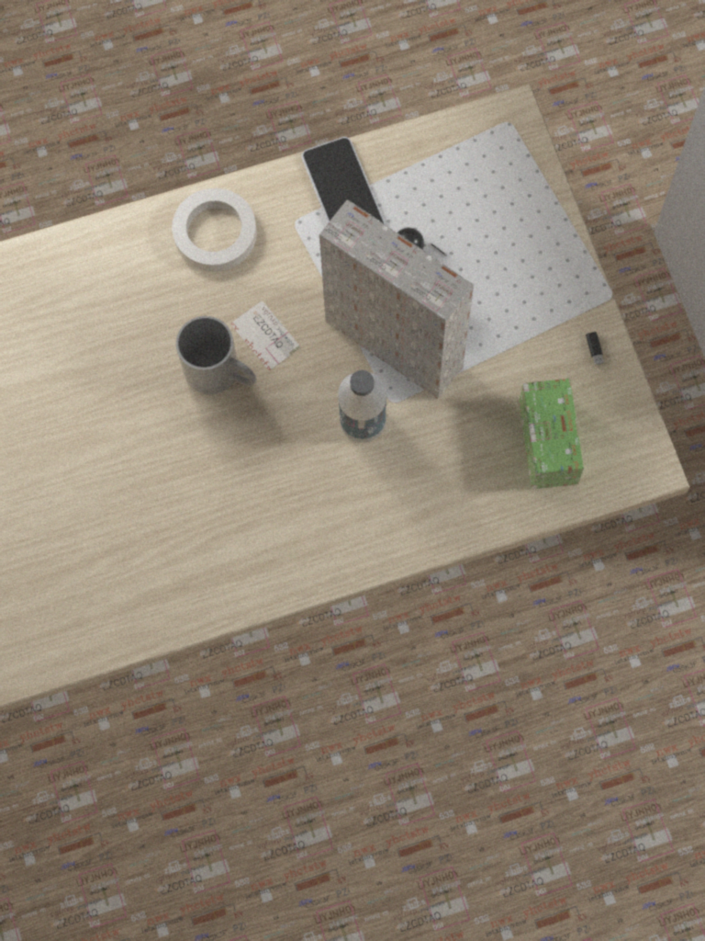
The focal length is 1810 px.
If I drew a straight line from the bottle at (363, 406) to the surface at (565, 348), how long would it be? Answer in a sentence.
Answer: Measured point to point, the bottle at (363, 406) and the surface at (565, 348) are 1.1 feet apart.
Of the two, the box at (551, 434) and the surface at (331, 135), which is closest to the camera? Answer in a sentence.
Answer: In this photo, of the box at (551, 434) and the surface at (331, 135), the one closer to the camera is the box at (551, 434).
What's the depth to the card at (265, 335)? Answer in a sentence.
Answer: The distance between the lens and the card at (265, 335) is 8.0 feet.
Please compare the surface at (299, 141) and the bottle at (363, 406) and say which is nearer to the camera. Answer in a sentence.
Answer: Between the surface at (299, 141) and the bottle at (363, 406), the lens is nearest to the bottle at (363, 406).
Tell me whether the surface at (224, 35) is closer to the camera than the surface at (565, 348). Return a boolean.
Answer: false
